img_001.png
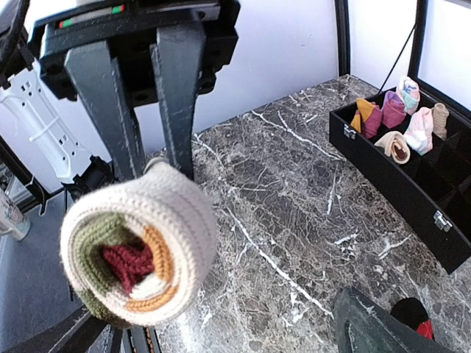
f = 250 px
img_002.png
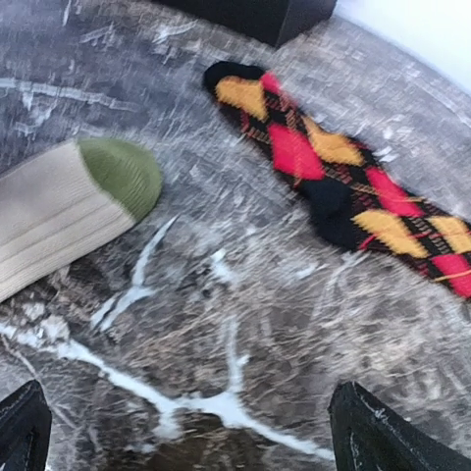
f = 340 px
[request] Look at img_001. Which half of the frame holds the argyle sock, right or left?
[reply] right
